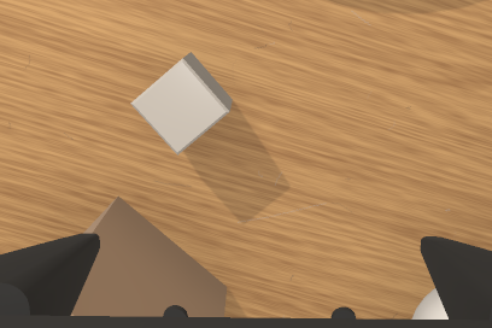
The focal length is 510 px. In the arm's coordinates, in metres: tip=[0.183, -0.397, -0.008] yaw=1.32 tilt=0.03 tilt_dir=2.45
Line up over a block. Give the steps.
Block: at (183, 104)
Where the gripper would land: (258, 163)
Offset right in the image: about -0.030 m
Offset up in the image: about 0.033 m
Image right, in the arm's axes = (cos(yaw), sin(yaw)) = (cos(1.32), sin(1.32)) = (0.248, 0.969)
Image up, in the arm's axes = (-sin(yaw), cos(yaw)) = (-0.969, 0.248)
Move = offset right * image right + offset up * image up = -0.030 * (0.248, 0.969) + 0.033 * (-0.969, 0.248) = (-0.039, -0.021) m
Target = tip + move = (0.183, -0.397) + (-0.039, -0.021) = (0.144, -0.418) m
Distance to move = sqrt((-0.039)^2 + (-0.021)^2) = 0.044 m
Lined up to begin with (within 0.02 m)? 0.044 >= 0.02, so no
